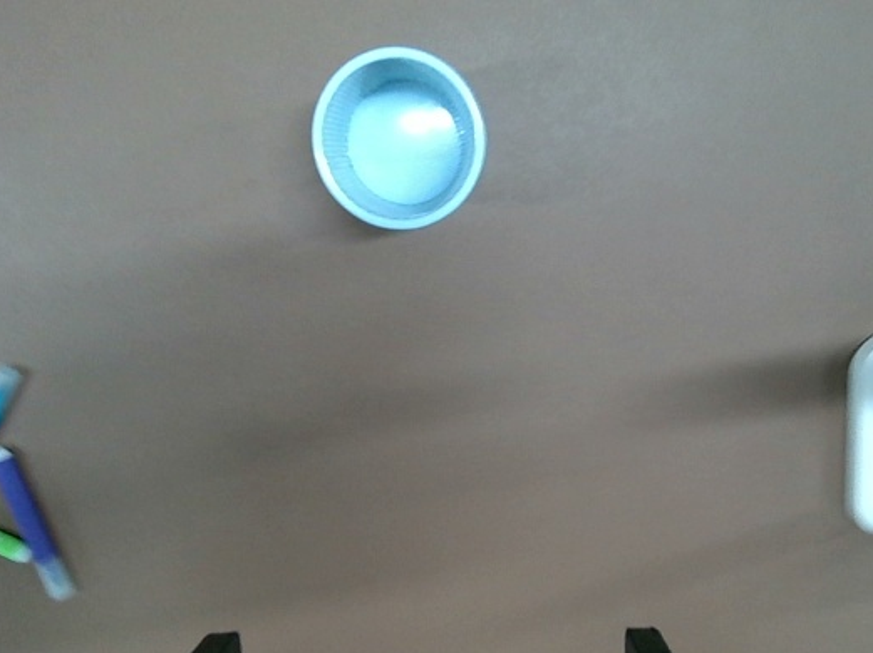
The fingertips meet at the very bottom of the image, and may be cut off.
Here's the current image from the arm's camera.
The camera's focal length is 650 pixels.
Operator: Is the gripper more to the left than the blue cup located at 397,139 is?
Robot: No.
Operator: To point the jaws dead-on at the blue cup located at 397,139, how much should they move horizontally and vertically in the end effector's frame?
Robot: 39 mm to the left / 202 mm up.
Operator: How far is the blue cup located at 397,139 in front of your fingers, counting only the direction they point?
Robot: 288 mm.
